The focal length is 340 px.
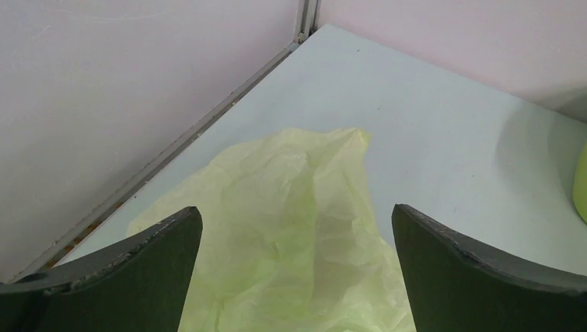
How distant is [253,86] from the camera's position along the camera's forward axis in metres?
0.504

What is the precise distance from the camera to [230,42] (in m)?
0.461

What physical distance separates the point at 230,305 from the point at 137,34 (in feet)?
0.868

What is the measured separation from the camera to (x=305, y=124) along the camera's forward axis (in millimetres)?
433

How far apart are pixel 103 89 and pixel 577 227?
1.722 ft

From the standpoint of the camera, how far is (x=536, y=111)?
20.12 inches

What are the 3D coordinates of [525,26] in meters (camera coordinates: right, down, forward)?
(0.336, -0.202, 0.478)

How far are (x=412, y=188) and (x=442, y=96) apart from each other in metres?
0.203

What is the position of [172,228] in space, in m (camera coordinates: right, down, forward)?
(-0.042, 0.022, 0.117)

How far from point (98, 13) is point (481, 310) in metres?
0.333

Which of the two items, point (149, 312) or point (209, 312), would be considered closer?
point (149, 312)

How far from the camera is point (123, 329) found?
0.278 ft

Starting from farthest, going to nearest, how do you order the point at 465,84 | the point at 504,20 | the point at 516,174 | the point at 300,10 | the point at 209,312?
1. the point at 300,10
2. the point at 465,84
3. the point at 504,20
4. the point at 516,174
5. the point at 209,312

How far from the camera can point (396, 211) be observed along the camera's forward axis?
14.7cm

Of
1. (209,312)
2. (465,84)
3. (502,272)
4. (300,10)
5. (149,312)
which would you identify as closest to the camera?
(502,272)

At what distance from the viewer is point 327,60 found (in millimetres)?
535

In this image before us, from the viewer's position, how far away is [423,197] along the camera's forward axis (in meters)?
0.374

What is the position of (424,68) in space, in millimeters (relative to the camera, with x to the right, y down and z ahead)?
(218, -161, 551)

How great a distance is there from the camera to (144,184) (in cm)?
37.6

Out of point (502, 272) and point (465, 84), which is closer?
point (502, 272)

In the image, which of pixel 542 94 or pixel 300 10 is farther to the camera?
pixel 300 10

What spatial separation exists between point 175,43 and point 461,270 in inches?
14.65

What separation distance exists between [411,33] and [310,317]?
19.35 inches
